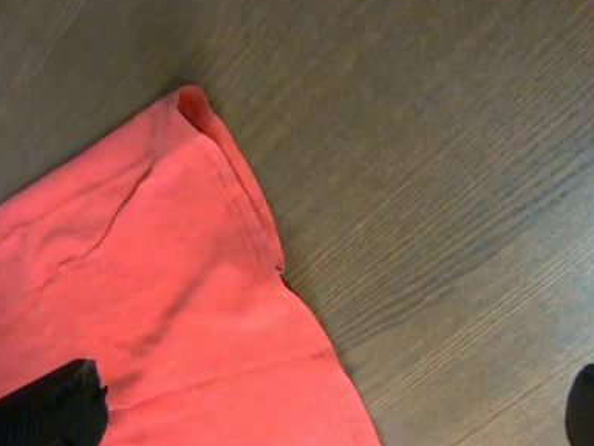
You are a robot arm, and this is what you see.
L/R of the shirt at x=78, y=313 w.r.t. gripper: left
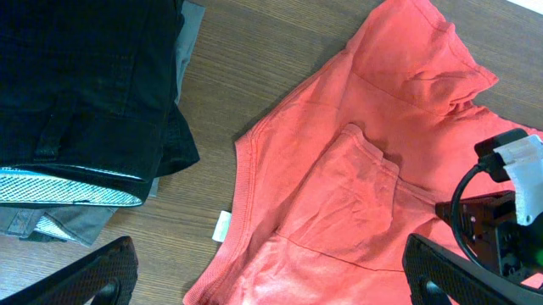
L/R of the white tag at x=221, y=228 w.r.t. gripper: left
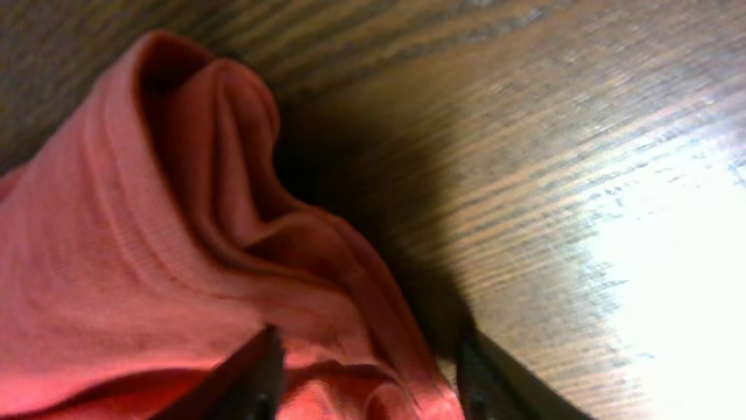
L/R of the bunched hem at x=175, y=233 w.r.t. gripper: left
